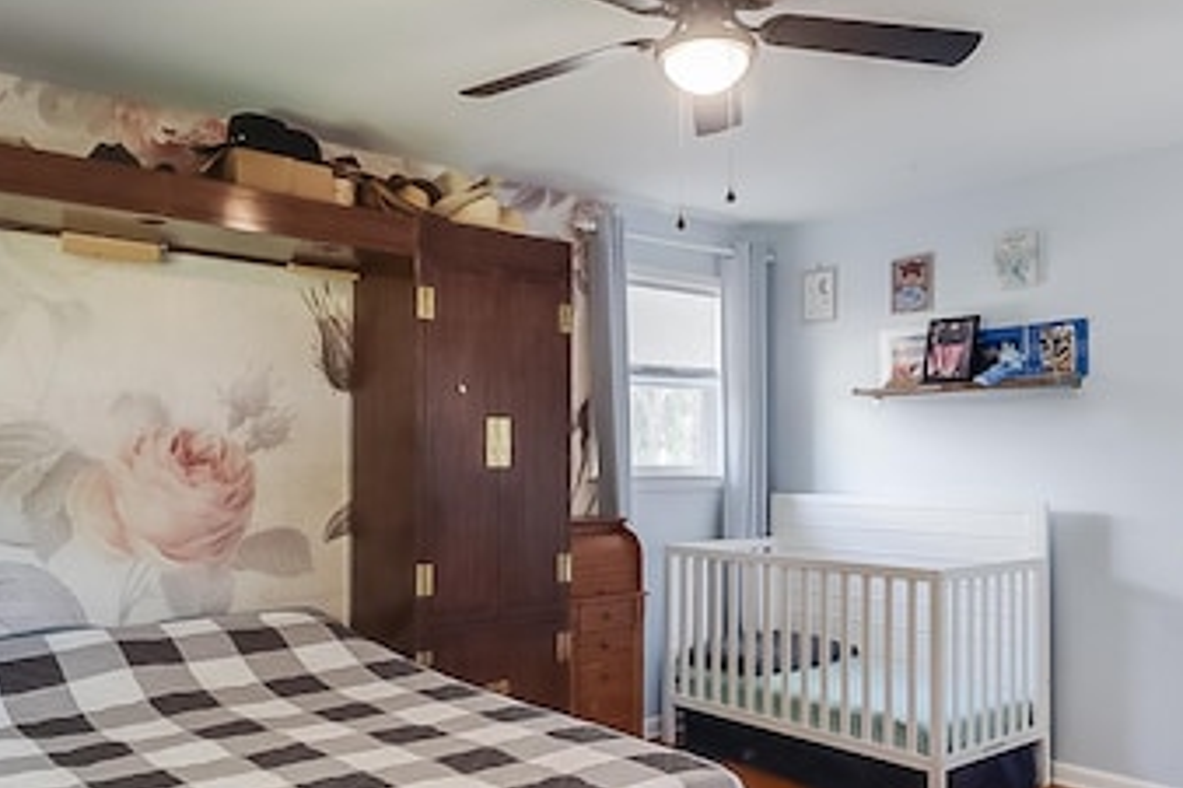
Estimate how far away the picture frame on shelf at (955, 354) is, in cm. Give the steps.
Opposite edges: (950, 316), (950, 384)
Real size ≈ 28.6 cm
Size in pixels = 384 - 316 = 68 px
Focal length ≈ 1010 px
Depth = focal length * real size / size in pixels = 1010 * 28.6 / 68 = 424.8 cm
